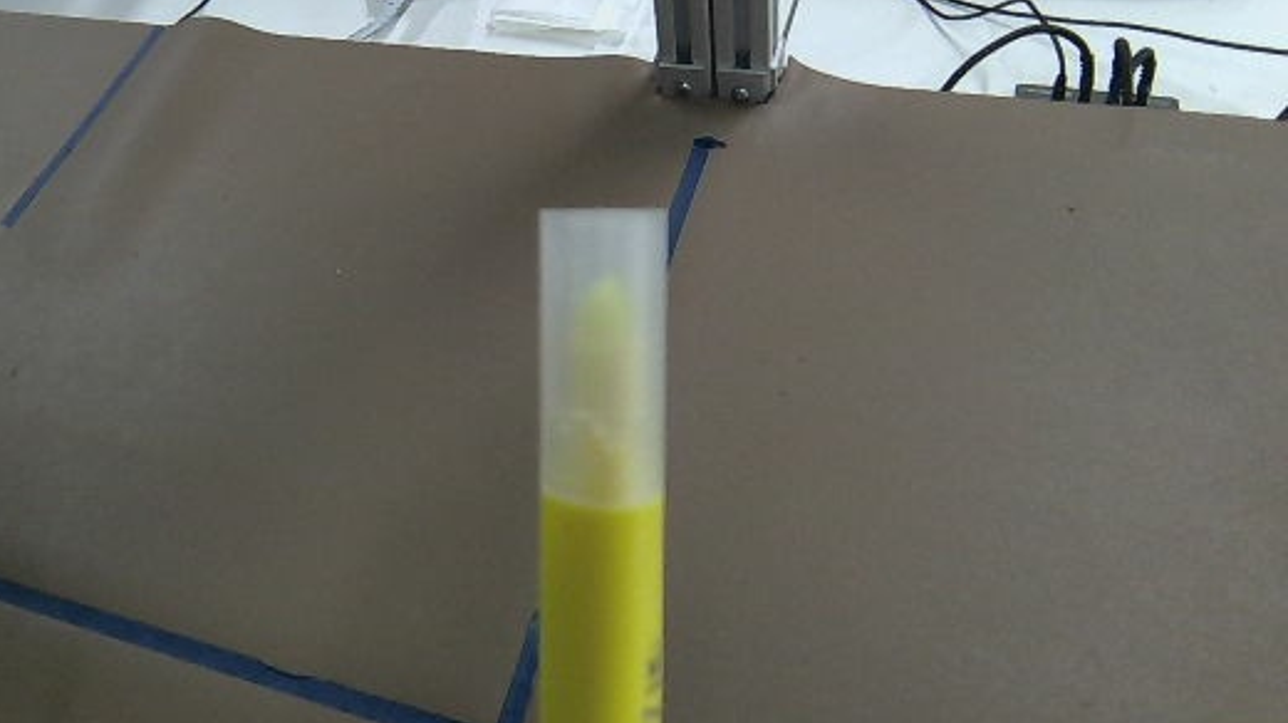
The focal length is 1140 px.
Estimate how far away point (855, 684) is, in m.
0.43
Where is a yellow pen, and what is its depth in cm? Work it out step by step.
Position in the image: (603, 256)
Edges: (541, 555), (663, 556)
Size in pixels = sqrt((663 - 541)**2 + (556 - 555)**2) = 122 px
Real size ~ 1.3 cm
Distance from the camera = focal length * real size / size in pixels = 1140 * 1.3 / 122 = 12.1 cm
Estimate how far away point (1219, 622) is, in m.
0.42
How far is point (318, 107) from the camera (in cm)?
71.2
